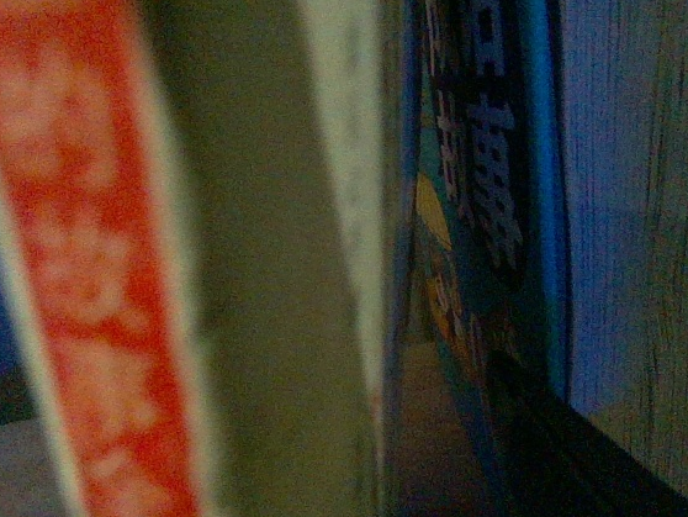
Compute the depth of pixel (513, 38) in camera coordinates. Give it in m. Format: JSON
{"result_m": 0.080}
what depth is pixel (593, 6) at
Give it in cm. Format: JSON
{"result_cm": 7.3}
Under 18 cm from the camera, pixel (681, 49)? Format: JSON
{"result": true}
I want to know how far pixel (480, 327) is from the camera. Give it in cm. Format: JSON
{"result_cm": 14.5}
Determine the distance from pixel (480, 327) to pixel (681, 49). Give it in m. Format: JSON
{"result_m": 0.088}
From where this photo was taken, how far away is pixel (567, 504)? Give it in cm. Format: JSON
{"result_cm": 7.2}
